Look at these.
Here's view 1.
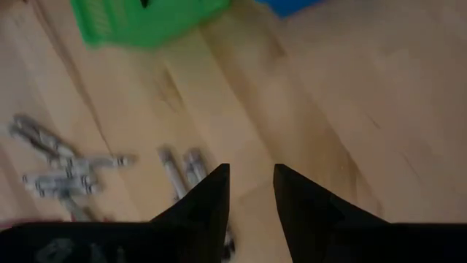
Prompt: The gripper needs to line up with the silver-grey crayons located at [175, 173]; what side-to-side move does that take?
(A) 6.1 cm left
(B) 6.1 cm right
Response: A

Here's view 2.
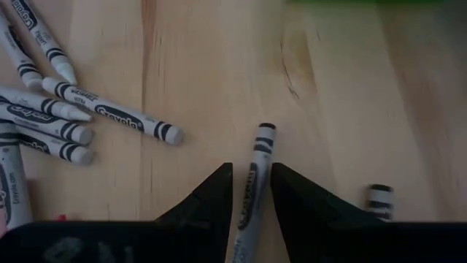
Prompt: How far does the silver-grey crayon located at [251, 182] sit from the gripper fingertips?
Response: 0.8 cm

